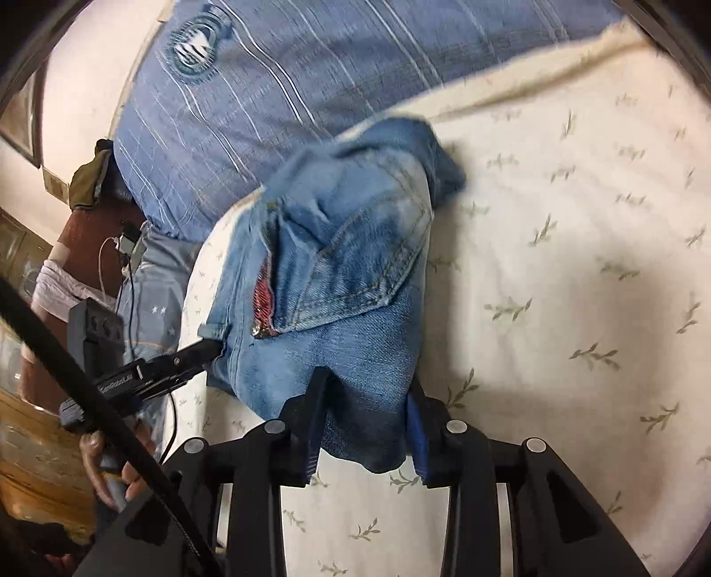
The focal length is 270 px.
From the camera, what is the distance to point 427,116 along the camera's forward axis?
0.217 metres

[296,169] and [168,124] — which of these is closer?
[296,169]

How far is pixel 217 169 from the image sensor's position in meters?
0.376

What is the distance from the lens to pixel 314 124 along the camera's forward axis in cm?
28.4

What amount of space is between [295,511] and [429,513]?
0.353ft

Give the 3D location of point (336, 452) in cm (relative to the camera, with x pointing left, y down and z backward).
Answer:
(1.1, 6.9, -11.2)

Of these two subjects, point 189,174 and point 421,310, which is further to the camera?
point 189,174

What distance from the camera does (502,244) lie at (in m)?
0.140

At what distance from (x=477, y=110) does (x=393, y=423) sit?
0.821 ft

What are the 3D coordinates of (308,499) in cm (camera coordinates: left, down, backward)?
(3.6, 13.7, -15.3)

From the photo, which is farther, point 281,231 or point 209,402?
point 209,402

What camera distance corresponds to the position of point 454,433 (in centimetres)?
7.3

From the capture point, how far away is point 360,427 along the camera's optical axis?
10.6 centimetres

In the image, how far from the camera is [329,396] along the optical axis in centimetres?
11.1

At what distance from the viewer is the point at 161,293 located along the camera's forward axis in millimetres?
501

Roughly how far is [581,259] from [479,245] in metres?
0.062

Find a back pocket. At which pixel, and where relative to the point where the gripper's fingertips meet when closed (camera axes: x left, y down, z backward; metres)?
[356, 266], offset (0.003, -0.053, 0.008)

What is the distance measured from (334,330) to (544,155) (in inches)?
7.05
